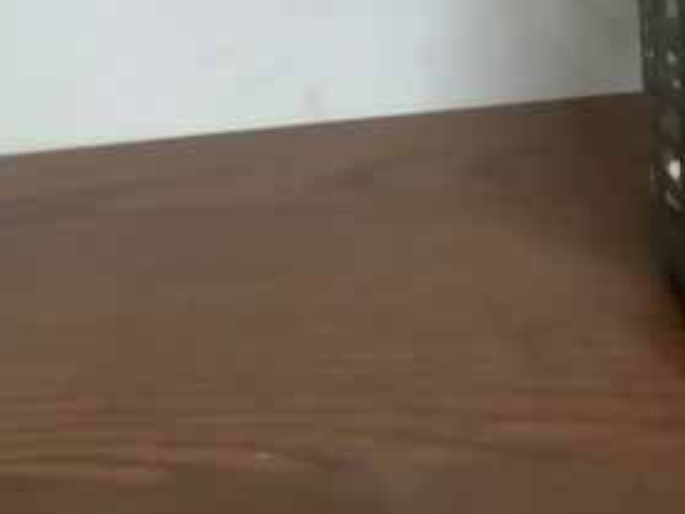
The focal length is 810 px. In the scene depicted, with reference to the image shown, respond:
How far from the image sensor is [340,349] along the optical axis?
0.392m

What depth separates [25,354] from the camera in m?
0.419

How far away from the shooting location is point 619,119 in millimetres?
576

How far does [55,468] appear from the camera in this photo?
0.346m

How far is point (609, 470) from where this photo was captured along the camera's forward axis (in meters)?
0.312

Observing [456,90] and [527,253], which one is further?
[456,90]

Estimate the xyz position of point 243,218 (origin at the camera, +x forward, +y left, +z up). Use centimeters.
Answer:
(51.6, 6.4, 2.5)

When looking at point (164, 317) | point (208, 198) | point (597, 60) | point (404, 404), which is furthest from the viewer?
point (597, 60)

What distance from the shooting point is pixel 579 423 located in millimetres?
333

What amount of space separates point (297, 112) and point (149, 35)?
0.127 meters

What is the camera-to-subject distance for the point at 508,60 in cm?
60.8

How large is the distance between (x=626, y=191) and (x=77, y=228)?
1.156 feet

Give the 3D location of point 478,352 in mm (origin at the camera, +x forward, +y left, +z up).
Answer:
(380, -64, -45)

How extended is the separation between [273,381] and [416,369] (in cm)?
6.7

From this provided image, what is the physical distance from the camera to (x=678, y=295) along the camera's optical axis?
1.302 ft

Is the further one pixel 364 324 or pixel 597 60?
pixel 597 60

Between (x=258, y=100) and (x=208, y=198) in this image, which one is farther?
(x=258, y=100)

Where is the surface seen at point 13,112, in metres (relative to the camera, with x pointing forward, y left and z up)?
(0.646, 0.266, 0.117)

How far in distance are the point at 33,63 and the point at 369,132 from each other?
0.269 metres

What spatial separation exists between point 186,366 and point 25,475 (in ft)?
0.287

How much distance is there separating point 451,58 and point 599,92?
0.390 ft

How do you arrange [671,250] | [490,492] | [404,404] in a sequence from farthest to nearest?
[671,250] > [404,404] > [490,492]

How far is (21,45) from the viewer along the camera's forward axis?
61.6 cm
